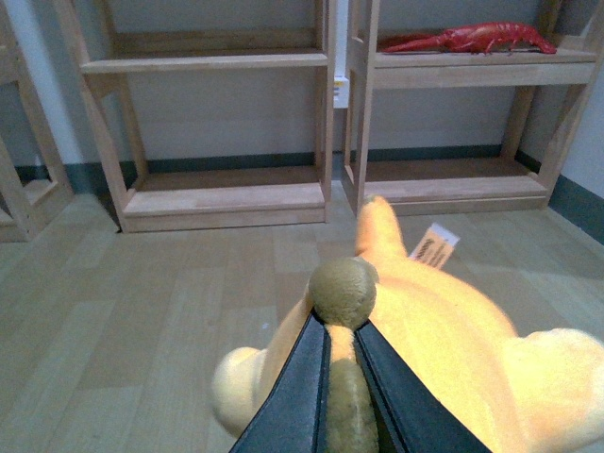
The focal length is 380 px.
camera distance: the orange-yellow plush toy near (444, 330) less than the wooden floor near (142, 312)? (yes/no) yes
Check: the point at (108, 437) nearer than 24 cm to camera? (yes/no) no
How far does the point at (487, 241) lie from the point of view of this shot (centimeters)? 107.8 cm
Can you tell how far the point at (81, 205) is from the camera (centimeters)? 122.8 cm
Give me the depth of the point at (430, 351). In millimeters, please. 98 mm
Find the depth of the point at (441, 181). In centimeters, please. 131.3 cm
